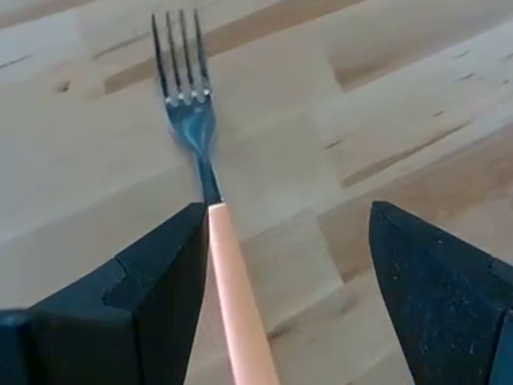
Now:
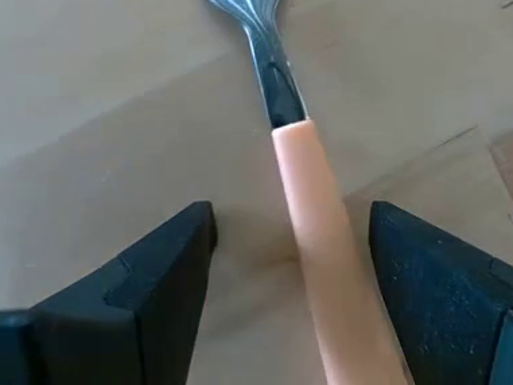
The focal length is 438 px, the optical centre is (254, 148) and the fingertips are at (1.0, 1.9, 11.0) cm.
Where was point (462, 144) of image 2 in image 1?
[301, 218]
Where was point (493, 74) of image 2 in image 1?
[319, 182]
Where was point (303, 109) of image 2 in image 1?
[221, 198]
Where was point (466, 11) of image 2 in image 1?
[307, 148]
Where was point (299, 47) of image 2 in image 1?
[221, 163]
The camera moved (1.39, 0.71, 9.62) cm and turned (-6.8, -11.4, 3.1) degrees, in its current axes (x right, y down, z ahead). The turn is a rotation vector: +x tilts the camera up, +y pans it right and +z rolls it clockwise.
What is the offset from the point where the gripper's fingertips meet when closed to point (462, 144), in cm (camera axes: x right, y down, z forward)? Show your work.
In image 1: (301, 218)
Lens distortion: small
Corrected for the turn = (301, 218) rotated by (6.8, 11.4, -3.1) degrees = (394, 162)
Shift in x = 394 − 462 = -68 px
Pixels from centre = 394 − 254 = 140 px
Depth = (focal length × move right − pixels from centre × move ahead) ÷ shift = (438 × 1.39 − 140 × 9.62) ÷ (-68) = (608.82 − 1346.8) ÷ (-68) = -737.98 ÷ (-68) = 10.9 cm
Right of the camera = (x − centre x) × depth ÷ focal length = (462 − 254) × 10.9 ÷ 438 = 5.2 cm
Down from the camera = (y − centre y) × depth ÷ focal length = (144 − 148) × 10.9 ÷ 438 = -0.1 cm
From the fingertips = (right, down, depth) − fingertips = (5.2, -0.1, 10.9) − (1.0, 1.9, 11.0) = (4.2, -2.0, -0.1) cm
If I closed now, would that point be between the fingertips? no
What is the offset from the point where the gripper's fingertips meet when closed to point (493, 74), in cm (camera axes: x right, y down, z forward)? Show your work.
In image 1: (319, 182)
Lens distortion: small
Corrected for the turn = (319, 182) rotated by (6.8, 11.4, -3.1) degrees = (412, 124)
Shift in x = 412 − 493 = -81 px
Pixels from centre = 412 − 254 = 158 px
Depth = (focal length × move right − pixels from centre × move ahead) ÷ shift = (438 × 1.39 − 158 × 9.62) ÷ (-81) = (608.82 − 1519.96) ÷ (-81) = -911.14 ÷ (-81) = 11.2 cm
Right of the camera = (x − centre x) × depth ÷ focal length = (493 − 254) × 11.2 ÷ 438 = 6.1 cm
Down from the camera = (y − centre y) × depth ÷ focal length = (74 − 148) × 11.2 ÷ 438 = -1.9 cm
From the fingertips = (right, down, depth) − fingertips = (6.1, -1.9, 11.2) − (1.0, 1.9, 11.0) = (5.1, -3.8, 0.2) cm
If I closed now, would that point be between the fingertips? no
